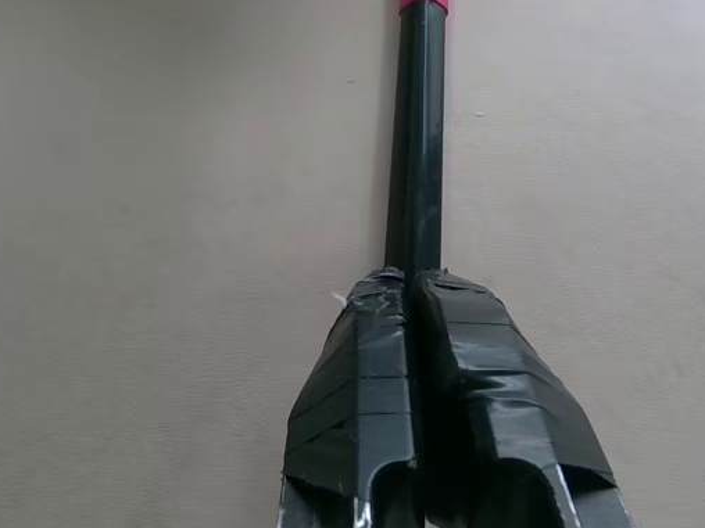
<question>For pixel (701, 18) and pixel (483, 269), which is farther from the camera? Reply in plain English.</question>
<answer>Pixel (701, 18) is farther.</answer>
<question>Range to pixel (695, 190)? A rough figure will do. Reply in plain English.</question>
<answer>I'd estimate 12 centimetres.</answer>
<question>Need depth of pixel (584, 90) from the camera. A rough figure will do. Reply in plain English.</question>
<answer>Pixel (584, 90) sits about 13 centimetres away.</answer>
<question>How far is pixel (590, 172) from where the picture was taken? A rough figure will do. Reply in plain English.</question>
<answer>The camera is 12 centimetres from pixel (590, 172).</answer>
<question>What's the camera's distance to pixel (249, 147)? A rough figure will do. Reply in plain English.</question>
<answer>Around 12 centimetres.</answer>
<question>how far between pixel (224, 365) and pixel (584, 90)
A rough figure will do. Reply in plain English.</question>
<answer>They're about 10 centimetres apart.</answer>
